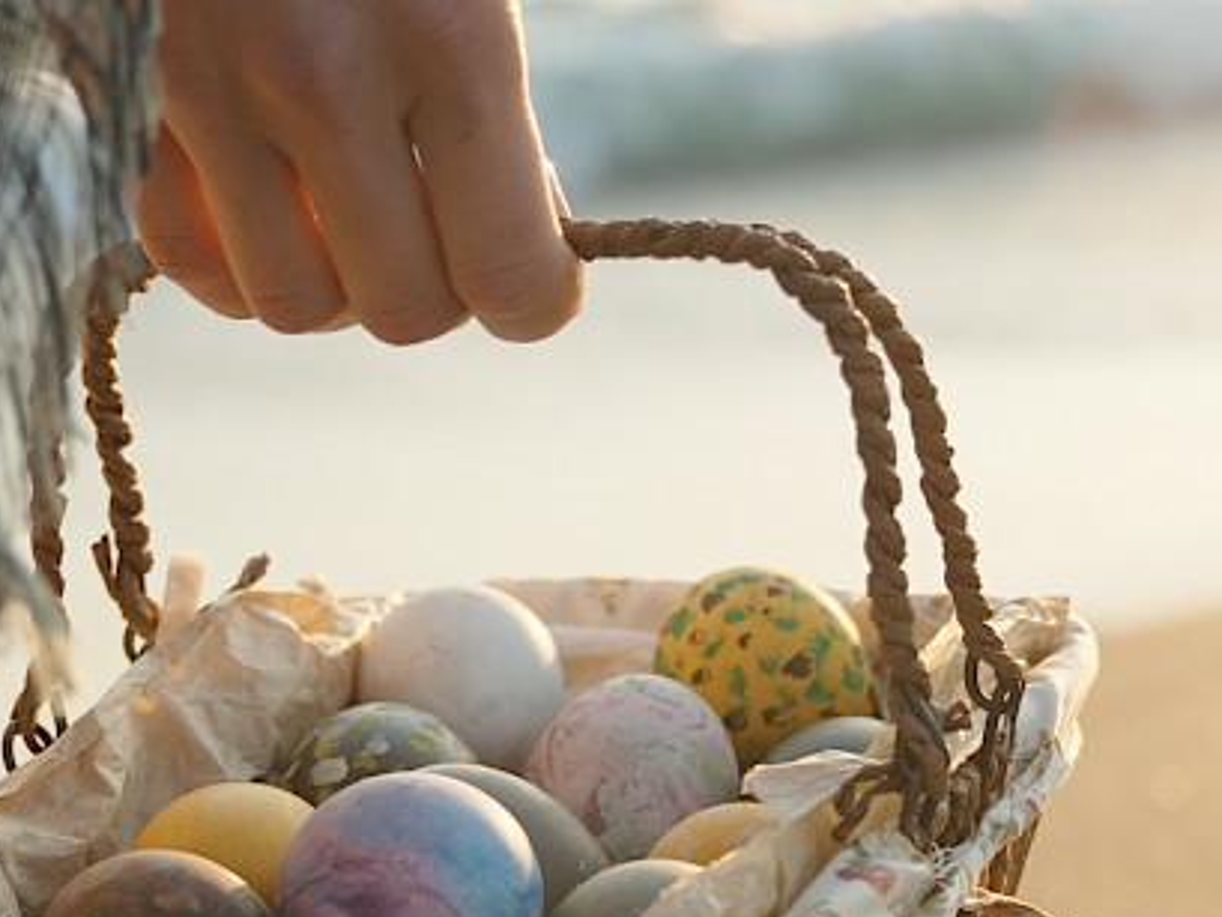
The yellow egg near (766, 655) is approximately 0.043 m in width.
Of the pair the white egg near (467, 667) and the easter egg near (410, 897), the one farther out is the white egg.
In this image, the depth of the yellow egg near (766, 655) is roughly 0.921 m.
